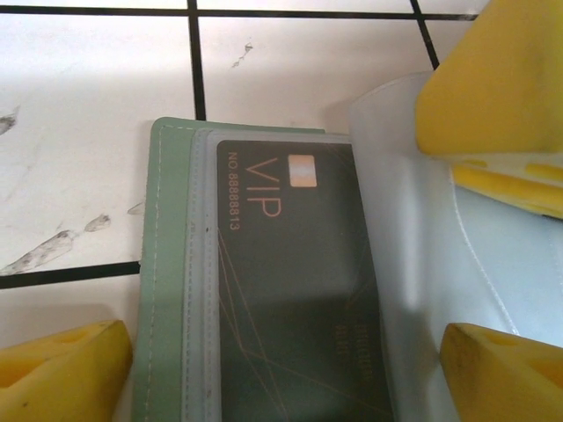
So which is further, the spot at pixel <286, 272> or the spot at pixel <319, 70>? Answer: the spot at pixel <319, 70>
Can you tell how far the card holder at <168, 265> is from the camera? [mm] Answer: 95 mm
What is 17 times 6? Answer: It's 102.
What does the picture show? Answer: Yellow gripper fingers surround an open green card holder with clear sleeves and a dark card inside, lying on a white tiled surface.
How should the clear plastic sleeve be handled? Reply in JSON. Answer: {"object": "clear plastic sleeve", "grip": "light pinch at the free edge", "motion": "turn slowly like a page", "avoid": "creasing or tearing the plastic"}
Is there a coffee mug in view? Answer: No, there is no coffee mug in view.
